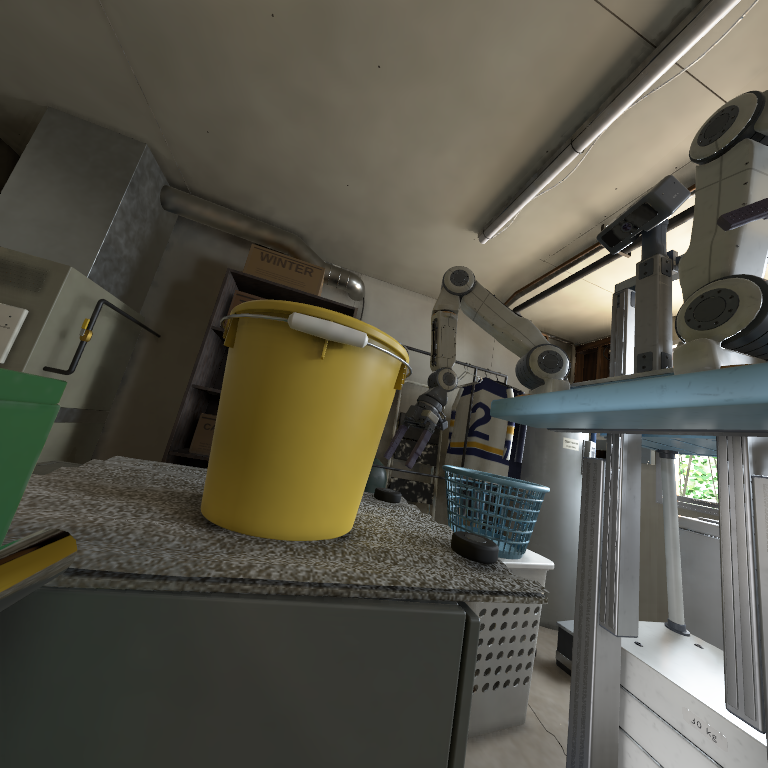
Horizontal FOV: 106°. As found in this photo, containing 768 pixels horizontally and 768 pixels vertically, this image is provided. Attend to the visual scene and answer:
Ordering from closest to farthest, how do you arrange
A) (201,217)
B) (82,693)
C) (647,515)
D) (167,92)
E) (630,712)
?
(82,693), (630,712), (167,92), (201,217), (647,515)

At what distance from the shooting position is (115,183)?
1.625 metres

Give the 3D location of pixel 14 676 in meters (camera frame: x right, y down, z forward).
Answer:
(-0.242, 0.192, 0.189)

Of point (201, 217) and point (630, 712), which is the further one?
point (201, 217)

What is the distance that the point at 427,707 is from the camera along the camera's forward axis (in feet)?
0.839

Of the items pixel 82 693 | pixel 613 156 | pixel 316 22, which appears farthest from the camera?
pixel 613 156

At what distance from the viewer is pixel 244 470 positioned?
0.324 m

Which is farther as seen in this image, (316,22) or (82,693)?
(316,22)

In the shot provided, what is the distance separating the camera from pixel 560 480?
2.090 m

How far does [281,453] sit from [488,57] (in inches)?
60.93

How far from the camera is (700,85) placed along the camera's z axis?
1015 millimetres

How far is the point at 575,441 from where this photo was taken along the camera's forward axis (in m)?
2.150

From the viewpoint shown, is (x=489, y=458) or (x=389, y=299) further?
(x=389, y=299)

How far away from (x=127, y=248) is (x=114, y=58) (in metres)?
0.862

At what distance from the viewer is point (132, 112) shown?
60.18 inches

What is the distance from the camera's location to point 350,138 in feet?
4.712

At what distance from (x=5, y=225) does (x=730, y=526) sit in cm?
288.5

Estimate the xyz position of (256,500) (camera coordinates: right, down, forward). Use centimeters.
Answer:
(-14.1, 12.9, 31.8)

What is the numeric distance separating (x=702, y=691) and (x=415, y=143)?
2022mm

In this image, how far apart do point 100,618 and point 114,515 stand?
14.1 centimetres

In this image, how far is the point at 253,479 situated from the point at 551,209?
198.8 cm

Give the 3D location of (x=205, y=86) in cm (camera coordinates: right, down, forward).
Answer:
(-82.8, -138.0, 133.4)

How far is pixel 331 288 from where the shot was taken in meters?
2.496
